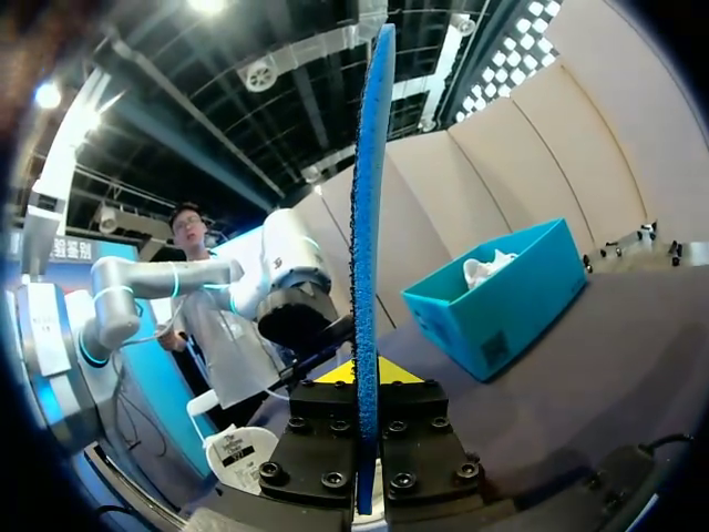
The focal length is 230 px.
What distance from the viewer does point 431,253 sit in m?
1.78

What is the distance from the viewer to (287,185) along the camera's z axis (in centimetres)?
578.2

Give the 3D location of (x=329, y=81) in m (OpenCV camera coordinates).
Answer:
(-0.806, -3.798, 3.433)

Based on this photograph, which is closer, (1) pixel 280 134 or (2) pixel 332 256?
(2) pixel 332 256

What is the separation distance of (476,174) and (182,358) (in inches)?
148.57

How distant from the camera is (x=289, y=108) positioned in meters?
3.66

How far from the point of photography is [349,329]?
0.27 meters

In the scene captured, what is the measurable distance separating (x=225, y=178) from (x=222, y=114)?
154.3cm

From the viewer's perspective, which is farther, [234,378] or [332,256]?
[332,256]

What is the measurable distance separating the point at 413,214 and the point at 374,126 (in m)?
1.79

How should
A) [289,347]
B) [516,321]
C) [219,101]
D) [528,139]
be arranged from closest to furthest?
[289,347] → [516,321] → [528,139] → [219,101]

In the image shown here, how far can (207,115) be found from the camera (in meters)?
2.66

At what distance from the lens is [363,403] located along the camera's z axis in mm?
71

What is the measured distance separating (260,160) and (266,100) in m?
1.69

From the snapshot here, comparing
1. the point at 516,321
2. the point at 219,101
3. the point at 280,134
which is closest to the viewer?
the point at 516,321

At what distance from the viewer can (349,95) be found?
4.04m

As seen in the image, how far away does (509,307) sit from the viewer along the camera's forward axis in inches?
11.76

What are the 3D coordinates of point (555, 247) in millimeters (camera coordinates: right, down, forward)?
(320, -43, 309)

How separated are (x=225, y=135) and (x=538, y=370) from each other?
5245mm

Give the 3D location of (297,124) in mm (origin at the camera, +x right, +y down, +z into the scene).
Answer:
(-1609, -3277, 4236)

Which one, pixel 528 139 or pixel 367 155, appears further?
pixel 528 139

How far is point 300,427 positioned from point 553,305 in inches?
16.20

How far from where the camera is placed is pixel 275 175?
5.28 metres
